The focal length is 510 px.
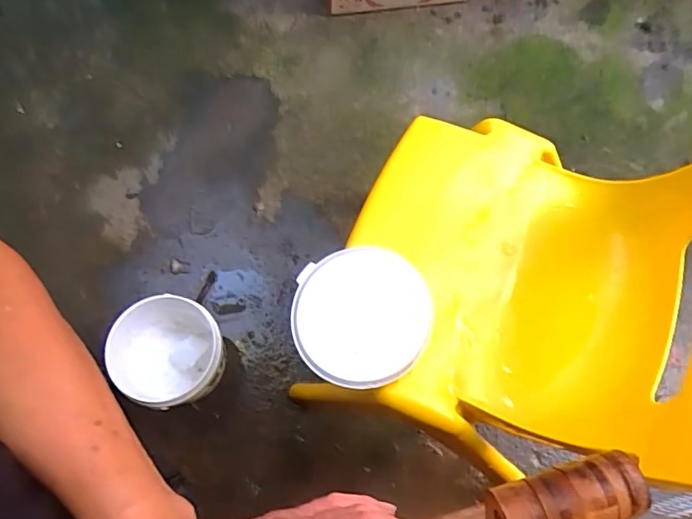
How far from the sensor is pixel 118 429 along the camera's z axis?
321 millimetres

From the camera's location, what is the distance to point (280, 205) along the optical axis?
0.778 m

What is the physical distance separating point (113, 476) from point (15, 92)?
2.476 feet

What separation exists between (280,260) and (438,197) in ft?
1.008

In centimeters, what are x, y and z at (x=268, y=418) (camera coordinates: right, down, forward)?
(-10.3, 21.1, 67.7)

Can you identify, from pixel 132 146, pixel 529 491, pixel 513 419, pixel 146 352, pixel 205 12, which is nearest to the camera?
pixel 529 491

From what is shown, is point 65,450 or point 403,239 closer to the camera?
point 65,450

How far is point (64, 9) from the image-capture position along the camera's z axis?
851 millimetres

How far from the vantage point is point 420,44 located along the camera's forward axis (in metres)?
0.870

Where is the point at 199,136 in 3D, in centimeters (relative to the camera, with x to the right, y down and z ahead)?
(-22.8, -19.1, 79.9)

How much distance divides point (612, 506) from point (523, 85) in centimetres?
74.4

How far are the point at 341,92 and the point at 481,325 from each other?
0.513 metres

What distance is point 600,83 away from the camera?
861 millimetres

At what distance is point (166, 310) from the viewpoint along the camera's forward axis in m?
0.653

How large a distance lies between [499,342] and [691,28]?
31.48 inches

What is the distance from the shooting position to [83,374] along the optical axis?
0.326m

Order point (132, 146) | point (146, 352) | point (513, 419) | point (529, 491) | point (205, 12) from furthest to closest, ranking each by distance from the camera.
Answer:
1. point (205, 12)
2. point (132, 146)
3. point (146, 352)
4. point (513, 419)
5. point (529, 491)

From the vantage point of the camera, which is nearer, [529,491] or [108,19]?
[529,491]

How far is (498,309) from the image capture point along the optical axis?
1.590ft

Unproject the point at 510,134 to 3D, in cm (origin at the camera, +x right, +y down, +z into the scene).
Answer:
(16.8, -12.8, 52.3)

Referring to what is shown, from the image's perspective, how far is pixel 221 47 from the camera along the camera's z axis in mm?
861

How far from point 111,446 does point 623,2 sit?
1.048 meters

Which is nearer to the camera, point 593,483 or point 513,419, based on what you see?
point 593,483
